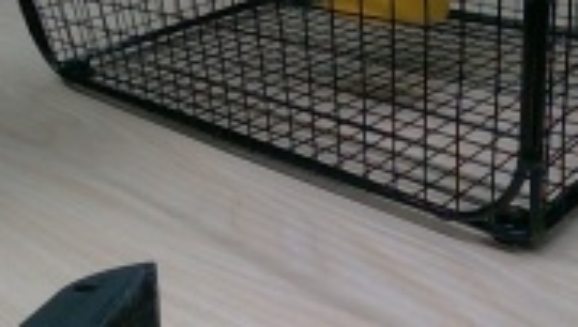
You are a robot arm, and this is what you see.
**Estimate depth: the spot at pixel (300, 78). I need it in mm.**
About 361 mm.

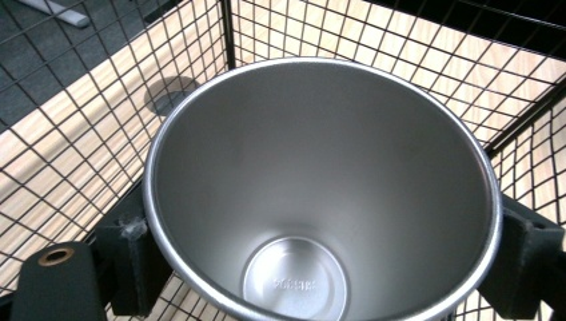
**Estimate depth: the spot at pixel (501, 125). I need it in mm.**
About 257 mm.

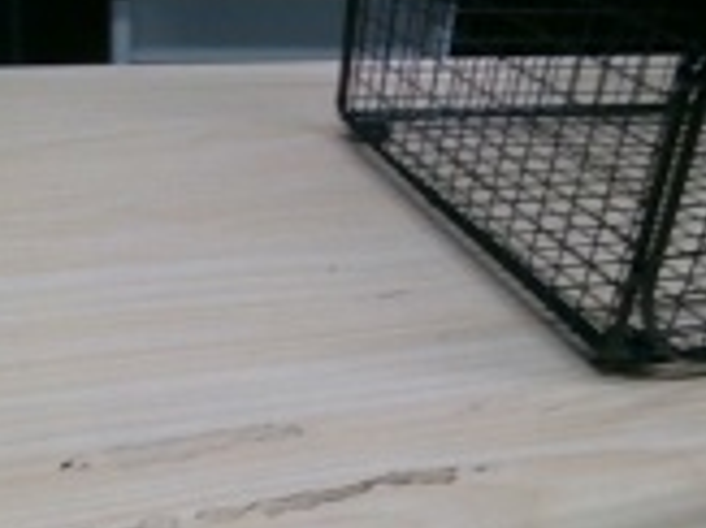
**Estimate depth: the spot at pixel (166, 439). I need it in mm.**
About 216 mm.

